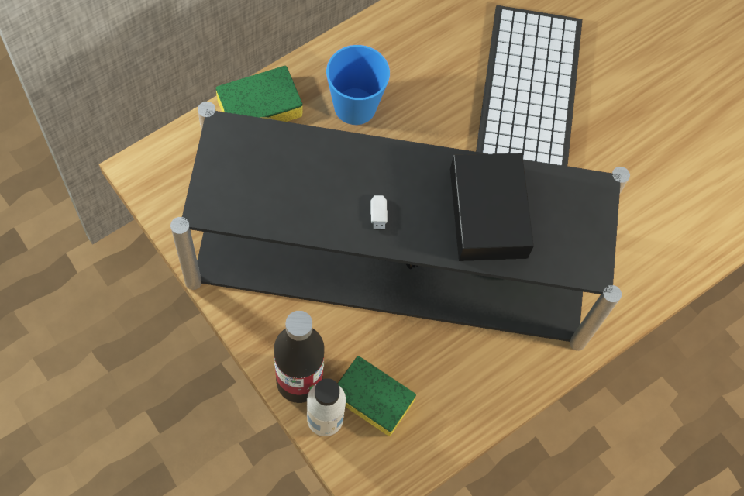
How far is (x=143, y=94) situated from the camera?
6.652 feet

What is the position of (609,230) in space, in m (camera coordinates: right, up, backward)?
(0.287, 0.021, -1.423)

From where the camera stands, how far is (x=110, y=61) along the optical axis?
1.881m

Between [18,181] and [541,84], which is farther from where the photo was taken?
[18,181]

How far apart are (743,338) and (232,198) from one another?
4.430 ft

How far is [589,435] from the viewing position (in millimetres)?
2278

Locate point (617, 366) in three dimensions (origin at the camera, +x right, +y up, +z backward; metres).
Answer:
(0.487, -0.235, -2.335)

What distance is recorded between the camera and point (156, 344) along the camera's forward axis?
7.544ft

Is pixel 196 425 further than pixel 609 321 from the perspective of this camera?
Yes

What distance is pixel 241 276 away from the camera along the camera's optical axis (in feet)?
5.145

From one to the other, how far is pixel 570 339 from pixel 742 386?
92.0 cm

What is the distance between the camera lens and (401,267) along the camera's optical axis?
5.203 feet

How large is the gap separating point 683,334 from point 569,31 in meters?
0.871

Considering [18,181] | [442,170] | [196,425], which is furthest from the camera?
[18,181]

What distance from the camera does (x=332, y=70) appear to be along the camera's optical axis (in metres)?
1.620

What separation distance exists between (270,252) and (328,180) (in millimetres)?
197

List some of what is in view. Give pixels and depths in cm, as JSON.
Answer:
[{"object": "box", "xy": [490, 207], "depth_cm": 138.2}, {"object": "keyboard", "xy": [530, 85], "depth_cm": 169.9}]

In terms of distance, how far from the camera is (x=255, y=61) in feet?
7.148
